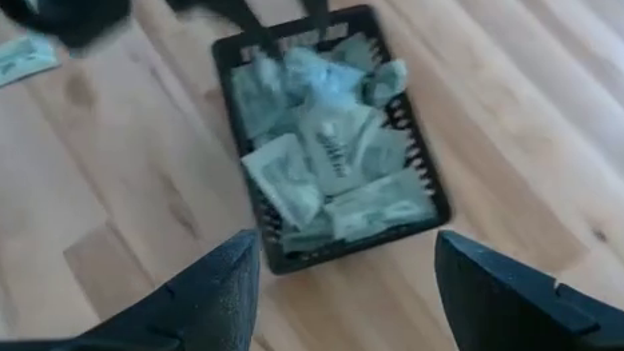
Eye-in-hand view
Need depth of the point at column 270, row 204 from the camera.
268 millimetres
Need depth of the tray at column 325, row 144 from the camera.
276 millimetres
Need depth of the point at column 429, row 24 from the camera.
349 millimetres
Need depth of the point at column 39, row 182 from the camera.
310 millimetres
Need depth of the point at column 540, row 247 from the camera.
303 millimetres
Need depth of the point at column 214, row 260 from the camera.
88 millimetres
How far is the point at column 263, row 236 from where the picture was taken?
249 millimetres
